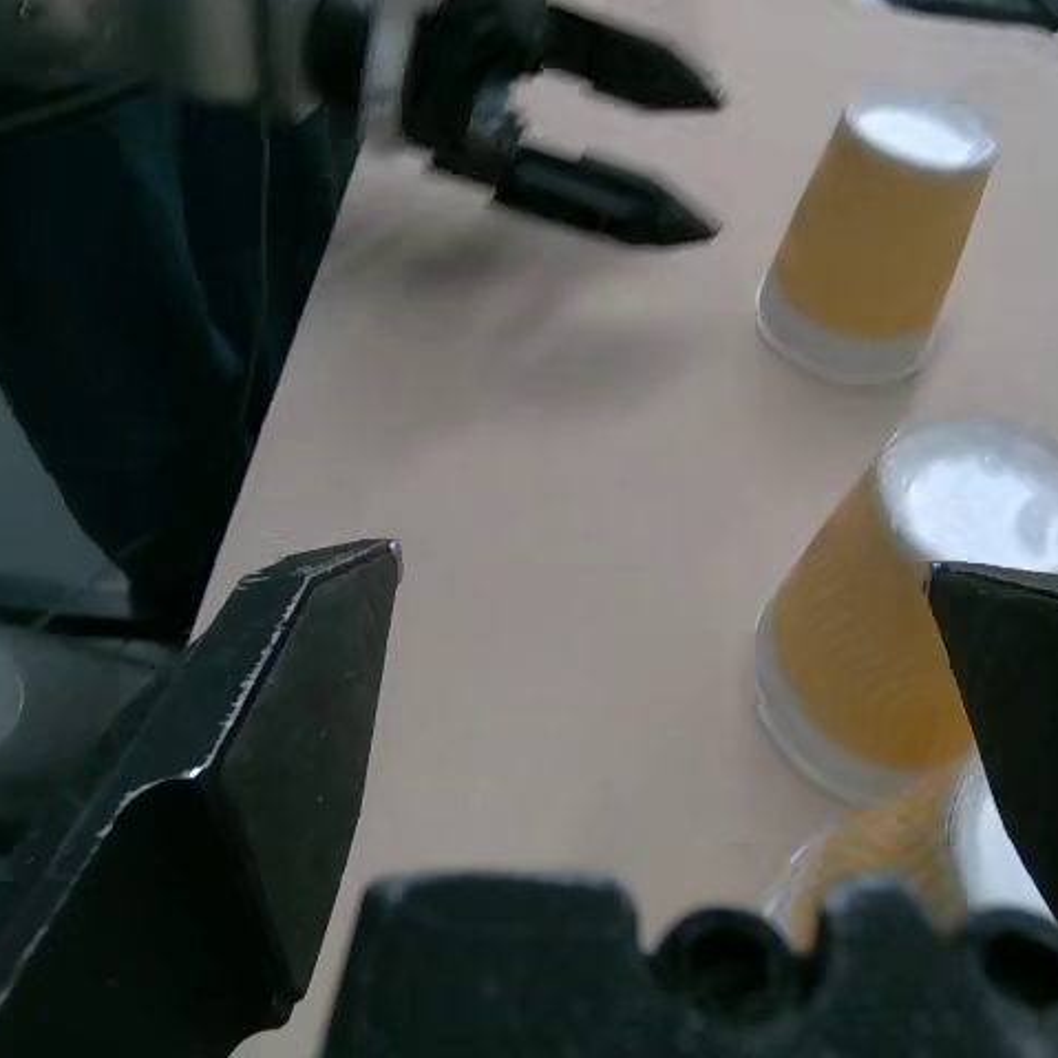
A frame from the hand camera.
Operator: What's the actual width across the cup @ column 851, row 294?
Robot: 2.3 inches.
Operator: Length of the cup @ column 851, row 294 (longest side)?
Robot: 4.0 inches.
